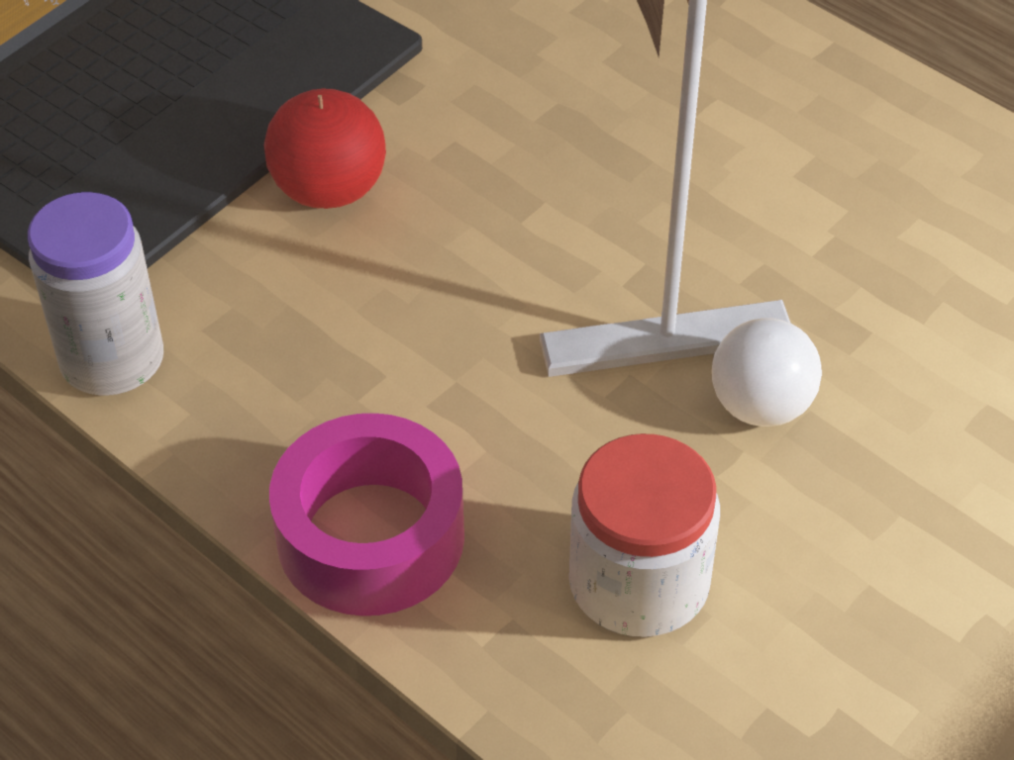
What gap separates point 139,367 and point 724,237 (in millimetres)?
398

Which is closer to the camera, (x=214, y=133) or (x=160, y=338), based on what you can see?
(x=160, y=338)

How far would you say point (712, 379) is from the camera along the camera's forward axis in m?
1.200

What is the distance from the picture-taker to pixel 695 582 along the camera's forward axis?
108.9 centimetres

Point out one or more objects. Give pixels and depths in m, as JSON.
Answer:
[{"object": "ball", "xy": [766, 372], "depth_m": 1.167}]

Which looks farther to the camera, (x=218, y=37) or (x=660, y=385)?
(x=218, y=37)

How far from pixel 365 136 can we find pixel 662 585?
0.394 meters

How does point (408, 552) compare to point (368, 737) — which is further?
point (368, 737)

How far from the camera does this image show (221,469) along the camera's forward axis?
119.6 centimetres

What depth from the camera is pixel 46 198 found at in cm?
132.7

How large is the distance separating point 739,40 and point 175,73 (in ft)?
1.353

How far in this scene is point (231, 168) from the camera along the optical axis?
1.344m

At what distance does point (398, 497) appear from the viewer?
118.2 centimetres

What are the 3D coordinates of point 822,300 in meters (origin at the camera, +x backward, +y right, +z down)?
(-1.282, 0.207, -0.052)

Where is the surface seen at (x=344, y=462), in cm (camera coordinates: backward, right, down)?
(-116.5, -9.7, 4.9)

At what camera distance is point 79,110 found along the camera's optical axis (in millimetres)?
1380

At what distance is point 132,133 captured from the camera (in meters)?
1.366

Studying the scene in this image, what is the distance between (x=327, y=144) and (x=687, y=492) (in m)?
0.372
